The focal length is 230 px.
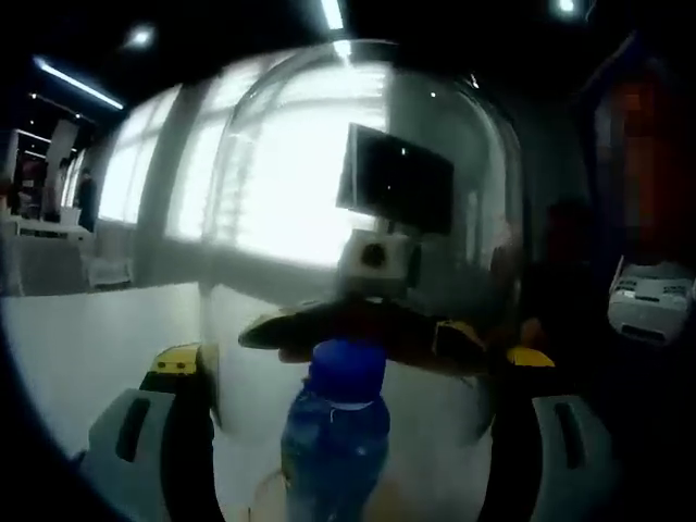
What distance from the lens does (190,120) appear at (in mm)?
1566

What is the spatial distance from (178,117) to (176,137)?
0.291m

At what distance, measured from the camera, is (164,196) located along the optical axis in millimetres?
1561

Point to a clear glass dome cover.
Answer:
(435,163)

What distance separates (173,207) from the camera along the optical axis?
5.047ft

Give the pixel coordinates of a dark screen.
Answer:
[397, 179]

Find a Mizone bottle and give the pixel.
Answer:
(335, 440)

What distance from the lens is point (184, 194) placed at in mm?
1527

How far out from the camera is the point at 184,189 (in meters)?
1.532

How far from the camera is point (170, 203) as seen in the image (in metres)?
1.546

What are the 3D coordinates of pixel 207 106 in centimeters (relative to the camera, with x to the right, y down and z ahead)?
(-144.0, -142.7, 155.1)

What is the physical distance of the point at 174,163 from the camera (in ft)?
5.135

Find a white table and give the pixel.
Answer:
[76,338]

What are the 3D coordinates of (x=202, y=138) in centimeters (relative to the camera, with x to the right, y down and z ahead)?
(-135.7, -101.6, 153.4)

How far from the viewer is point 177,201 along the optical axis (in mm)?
1533
